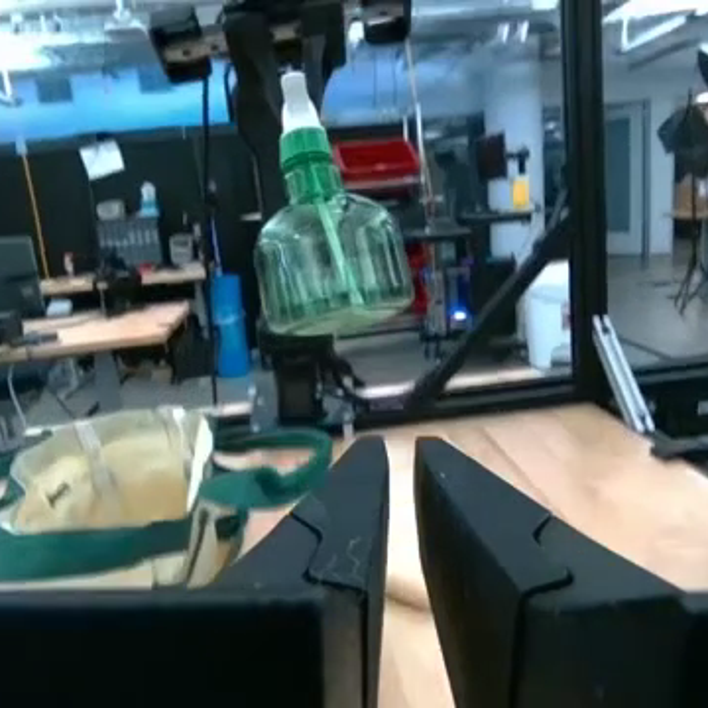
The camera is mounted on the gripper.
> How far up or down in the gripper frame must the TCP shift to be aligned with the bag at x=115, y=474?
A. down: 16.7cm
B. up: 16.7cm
A
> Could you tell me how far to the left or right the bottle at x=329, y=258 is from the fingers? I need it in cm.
Left: 2.0cm.
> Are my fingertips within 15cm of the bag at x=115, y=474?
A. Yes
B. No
B
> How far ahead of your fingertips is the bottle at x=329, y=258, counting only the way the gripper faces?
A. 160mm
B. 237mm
B
